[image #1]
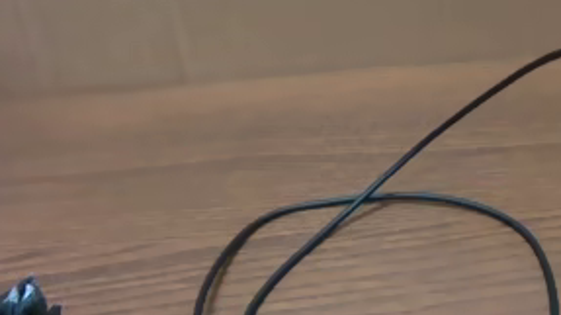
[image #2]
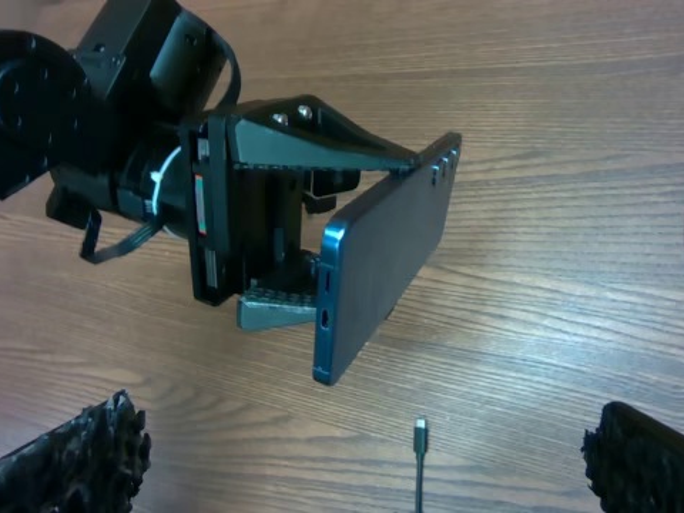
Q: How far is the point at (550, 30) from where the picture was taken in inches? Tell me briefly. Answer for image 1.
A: About 23.1 inches.
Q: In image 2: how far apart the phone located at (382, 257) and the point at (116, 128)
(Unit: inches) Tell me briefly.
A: Looks like 6.1 inches.
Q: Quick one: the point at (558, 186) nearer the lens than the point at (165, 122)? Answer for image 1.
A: Yes
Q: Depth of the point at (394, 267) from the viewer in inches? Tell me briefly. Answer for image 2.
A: Somewhere near 8.5 inches.
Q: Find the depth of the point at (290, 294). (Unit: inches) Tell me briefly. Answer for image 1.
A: Close to 14.6 inches.
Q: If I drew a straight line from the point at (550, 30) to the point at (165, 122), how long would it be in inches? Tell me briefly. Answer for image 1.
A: Somewhere around 14.8 inches.
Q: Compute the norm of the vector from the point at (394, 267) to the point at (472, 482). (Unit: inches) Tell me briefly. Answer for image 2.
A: 9.7 inches
